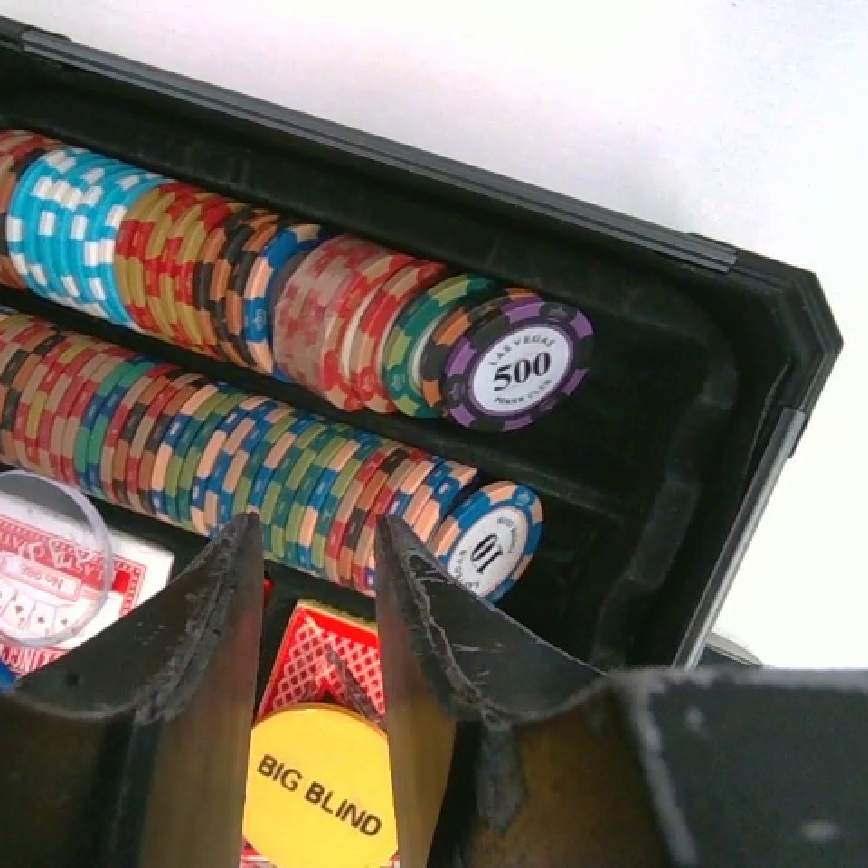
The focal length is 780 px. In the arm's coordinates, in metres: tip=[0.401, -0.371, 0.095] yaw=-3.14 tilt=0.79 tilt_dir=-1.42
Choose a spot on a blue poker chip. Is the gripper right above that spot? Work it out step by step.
Blue poker chip: pixel (483, 543)
Going straight down, the gripper lands at: (340, 497)
Gap right in the picture: about 0.034 m
Gap up in the picture: about -0.013 m
Picture right, in the arm's axes = (cos(yaw), sin(yaw)) = (cos(-3.14), sin(-3.14)) = (-1.000, -0.002)
Picture up, in the arm's axes = (-sin(yaw), cos(yaw)) = (0.002, -1.000)
Move = gap right * picture right + gap up * picture up = 0.034 * (-1.000, -0.002) + (-0.013) * (0.002, -1.000) = (-0.034, 0.013) m
Goal = tip + move = (0.401, -0.371) + (-0.034, 0.013) = (0.367, -0.358) m
Length of the move = sqrt((-0.034)^2 + 0.013^2) = 0.036 m
Lined up (within 0.02 m)? 0.036 >= 0.02, so no
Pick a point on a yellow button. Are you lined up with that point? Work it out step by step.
Yellow button: pixel (319, 818)
Going straight down, the gripper lands at: (340, 497)
Gap right in the picture: about -0.006 m
Gap up in the picture: about -0.085 m
Picture right, in the arm's axes = (cos(yaw), sin(yaw)) = (cos(-3.14), sin(-3.14)) = (-1.000, -0.002)
Picture up, in the arm's axes = (-sin(yaw), cos(yaw)) = (0.002, -1.000)
Move = gap right * picture right + gap up * picture up = -0.006 * (-1.000, -0.002) + (-0.085) * (0.002, -1.000) = (0.006, 0.085) m
Goal = tip + move = (0.401, -0.371) + (0.006, 0.085) = (0.407, -0.286) m
Length of the move = sqrt(0.006^2 + 0.085^2) = 0.085 m
Lined up (within 0.02 m)? 0.085 >= 0.02, so no
